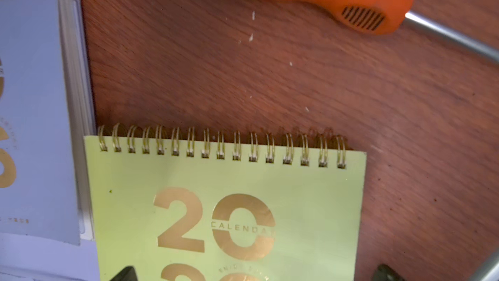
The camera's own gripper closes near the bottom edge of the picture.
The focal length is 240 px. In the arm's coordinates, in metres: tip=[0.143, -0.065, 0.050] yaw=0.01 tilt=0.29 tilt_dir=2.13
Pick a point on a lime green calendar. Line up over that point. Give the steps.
Lime green calendar: pixel (232, 221)
Spot straight below the gripper: (268, 238)
Error right in the image ~ -0.020 m
Error up in the image ~ 0.007 m
Image right, in the arm's axes = (cos(yaw), sin(yaw)) = (cos(0.01), sin(0.01)) = (1.000, 0.010)
Image up, in the arm's axes = (-sin(yaw), cos(yaw)) = (-0.010, 1.000)
Move = error right * image right + error up * image up = -0.020 * (1.000, 0.010) + 0.007 * (-0.010, 1.000) = (-0.020, 0.007) m
Goal = tip + move = (0.143, -0.065) + (-0.020, 0.007) = (0.123, -0.058) m
Length of the move = sqrt((-0.020)**2 + 0.007**2) = 0.021 m
Already lined up (within 0.02 m)? 0.021 >= 0.02, so no
